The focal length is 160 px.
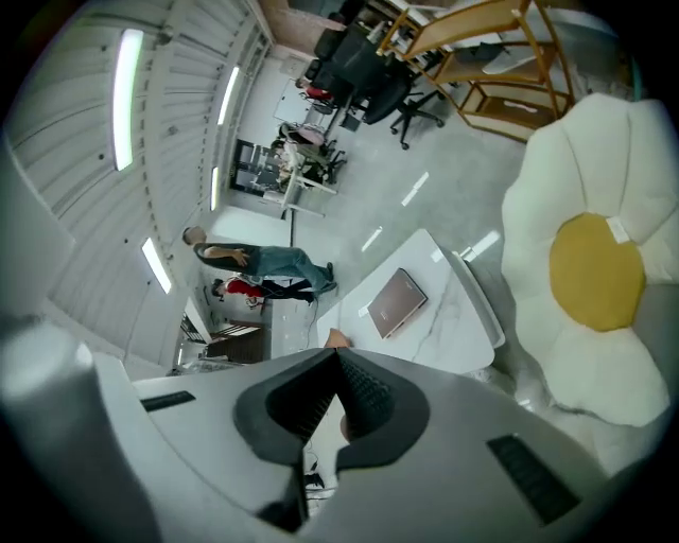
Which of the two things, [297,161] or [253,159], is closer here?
[297,161]

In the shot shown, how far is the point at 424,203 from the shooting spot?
3.515 ft

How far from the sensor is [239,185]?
204.61 inches

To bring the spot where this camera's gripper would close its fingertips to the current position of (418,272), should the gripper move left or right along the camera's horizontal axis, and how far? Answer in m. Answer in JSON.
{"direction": "right", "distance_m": 0.304}

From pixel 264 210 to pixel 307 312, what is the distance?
4915mm

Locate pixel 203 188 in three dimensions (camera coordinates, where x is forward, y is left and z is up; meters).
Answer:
(3.403, 3.743, 2.267)

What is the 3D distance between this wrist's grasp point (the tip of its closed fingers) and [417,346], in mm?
519

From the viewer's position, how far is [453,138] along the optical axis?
0.84m

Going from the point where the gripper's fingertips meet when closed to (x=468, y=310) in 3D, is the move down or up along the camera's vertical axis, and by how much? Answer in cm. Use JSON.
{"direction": "down", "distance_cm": 6.3}

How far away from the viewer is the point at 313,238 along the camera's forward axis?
10.690 feet

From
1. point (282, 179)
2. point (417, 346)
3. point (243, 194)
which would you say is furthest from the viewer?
point (243, 194)

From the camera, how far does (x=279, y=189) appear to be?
2.51 metres

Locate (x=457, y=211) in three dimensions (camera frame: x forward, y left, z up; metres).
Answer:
(0.836, -0.759, 0.364)

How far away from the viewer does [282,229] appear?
5315mm

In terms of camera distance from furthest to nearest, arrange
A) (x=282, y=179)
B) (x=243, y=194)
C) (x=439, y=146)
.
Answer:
(x=243, y=194), (x=282, y=179), (x=439, y=146)

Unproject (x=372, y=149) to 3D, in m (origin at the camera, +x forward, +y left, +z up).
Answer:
(1.840, -0.483, 1.629)

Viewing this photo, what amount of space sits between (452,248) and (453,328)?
646 mm

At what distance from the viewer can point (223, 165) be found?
4.02m

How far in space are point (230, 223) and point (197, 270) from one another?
6.139 ft

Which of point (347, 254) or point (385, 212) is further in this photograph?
point (347, 254)

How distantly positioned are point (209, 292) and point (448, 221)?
6915 mm

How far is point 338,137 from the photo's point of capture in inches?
124.65

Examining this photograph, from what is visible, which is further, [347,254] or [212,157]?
[212,157]

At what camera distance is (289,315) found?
134.17 inches

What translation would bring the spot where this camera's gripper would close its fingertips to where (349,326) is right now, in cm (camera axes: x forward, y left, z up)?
(74.4, -7.5, -26.1)

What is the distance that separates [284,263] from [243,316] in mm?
5922

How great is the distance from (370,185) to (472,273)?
1.50 m
